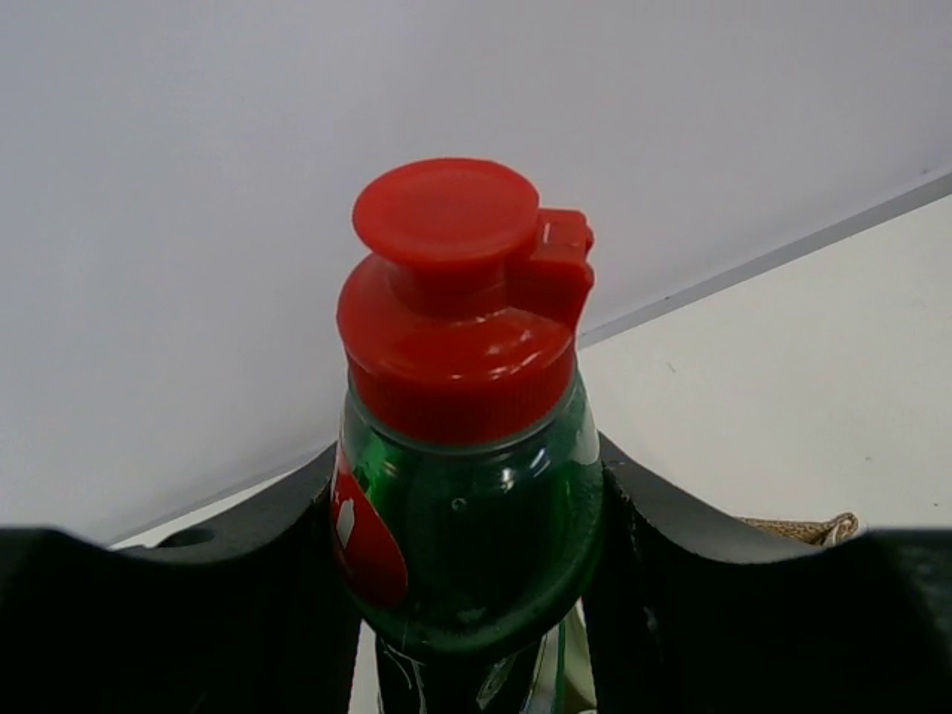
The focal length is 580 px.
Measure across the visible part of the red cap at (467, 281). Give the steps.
True span ~ 4.3 cm
Opposite edges: (442, 442), (486, 161)
Span in pixels = sqrt((486 - 442)**2 + (442 - 161)**2) = 284 px
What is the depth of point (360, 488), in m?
0.087
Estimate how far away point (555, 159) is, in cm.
34.3
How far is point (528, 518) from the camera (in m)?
0.086
